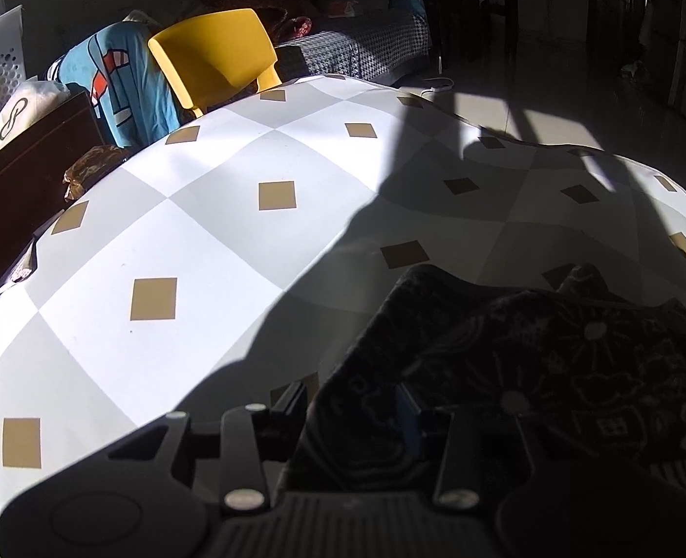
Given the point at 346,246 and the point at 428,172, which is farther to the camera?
the point at 428,172

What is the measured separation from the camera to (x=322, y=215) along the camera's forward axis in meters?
0.386

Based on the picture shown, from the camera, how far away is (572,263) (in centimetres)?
27.5

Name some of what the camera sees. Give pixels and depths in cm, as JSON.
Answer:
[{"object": "dark patterned garment", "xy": [539, 361], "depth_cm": 17.2}, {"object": "checked tablecloth", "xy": [196, 244], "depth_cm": 32.9}, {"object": "yellow chair", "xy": [218, 53], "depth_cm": 50.7}, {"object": "houndstooth sofa", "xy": [368, 48], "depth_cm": 104.1}, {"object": "bench", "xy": [157, 244], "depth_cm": 31.6}]

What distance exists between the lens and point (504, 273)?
289 millimetres

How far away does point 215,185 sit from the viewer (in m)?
0.374

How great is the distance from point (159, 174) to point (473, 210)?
358 mm

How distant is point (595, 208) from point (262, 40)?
618 mm

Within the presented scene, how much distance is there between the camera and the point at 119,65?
0.384 metres

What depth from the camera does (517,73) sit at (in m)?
1.633

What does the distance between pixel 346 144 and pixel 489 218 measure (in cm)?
20.9

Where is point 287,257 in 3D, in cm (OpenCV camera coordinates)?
(-5.4, -2.0, 34.8)

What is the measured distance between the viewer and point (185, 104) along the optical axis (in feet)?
1.500

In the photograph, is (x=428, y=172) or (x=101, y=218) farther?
(x=428, y=172)

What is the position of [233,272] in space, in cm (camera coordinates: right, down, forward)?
(-10.0, -0.7, 32.5)

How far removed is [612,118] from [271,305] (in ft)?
5.866

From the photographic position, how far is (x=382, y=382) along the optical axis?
0.531 ft

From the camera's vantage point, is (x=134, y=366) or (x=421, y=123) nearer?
(x=134, y=366)
